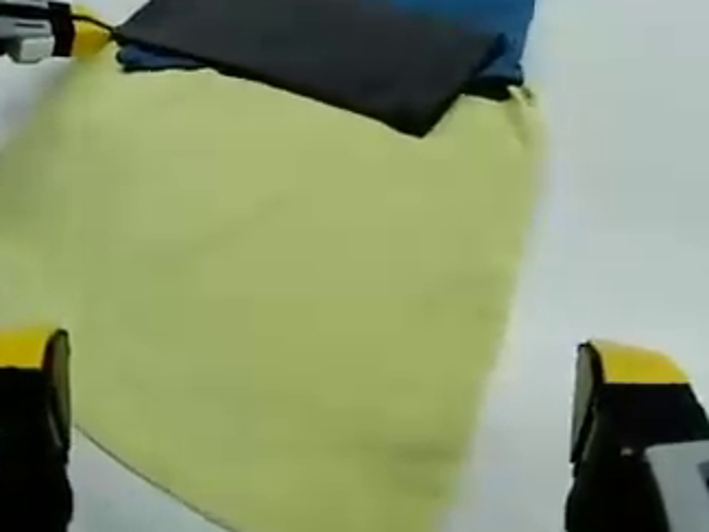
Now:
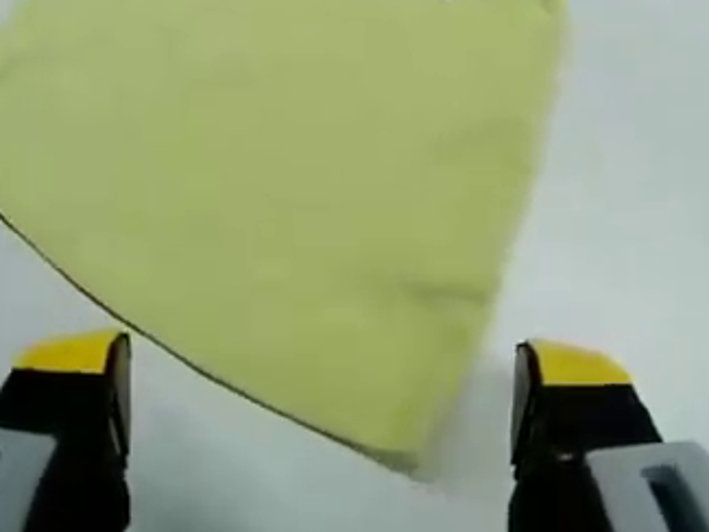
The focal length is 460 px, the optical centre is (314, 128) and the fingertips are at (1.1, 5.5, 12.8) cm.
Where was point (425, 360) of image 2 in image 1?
[403, 511]
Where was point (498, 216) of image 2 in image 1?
[467, 374]
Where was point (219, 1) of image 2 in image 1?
[194, 152]
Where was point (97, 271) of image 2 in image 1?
[102, 418]
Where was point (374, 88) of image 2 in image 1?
[344, 248]
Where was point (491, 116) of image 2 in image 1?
[466, 273]
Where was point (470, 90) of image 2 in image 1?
[438, 244]
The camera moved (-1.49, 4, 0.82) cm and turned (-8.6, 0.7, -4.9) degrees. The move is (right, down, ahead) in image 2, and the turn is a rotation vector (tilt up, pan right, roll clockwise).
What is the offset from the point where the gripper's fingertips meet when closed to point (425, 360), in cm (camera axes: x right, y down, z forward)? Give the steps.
Same point in image 1: (403, 511)
Lens distortion: noticeable, but triangulation still works here
Corrected for the turn = (403, 511) rotated by (8.6, -0.7, 4.9) degrees = (362, 411)
Shift in x = 362 - 425 = -63 px
Pixels from centre = 362 - 314 = 48 px
Depth = (focal length * move right - pixels from centre * move ahead) / shift = (460 * (-1.49) - 48 * 0.82) / (-63) = (-685.4 - 39.36) / (-63) = -724.76 / (-63) = 11.5 cm
Right of the camera ≈ 3.1 cm
Down from the camera ≈ 6.5 cm
Offset = (right, down, depth) - fingertips = (3.1, 6.5, 11.5) - (1.1, 5.5, 12.8) = (2.0, 1.0, -1.3) cm
Would the fingertips close on that exact spot? yes
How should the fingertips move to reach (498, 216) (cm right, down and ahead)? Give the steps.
Same point in image 1: (467, 374)
Lens distortion: too large to triangulate
Estimated depth ≈ 14.0 cm
Right of the camera ≈ 6.0 cm
Down from the camera ≈ 2.9 cm
Offset = (right, down, depth) - fingertips = (6.0, 2.9, 14.0) - (1.1, 5.5, 12.8) = (4.9, -2.6, 1.2) cm
Would the fingertips close on that exact spot? no
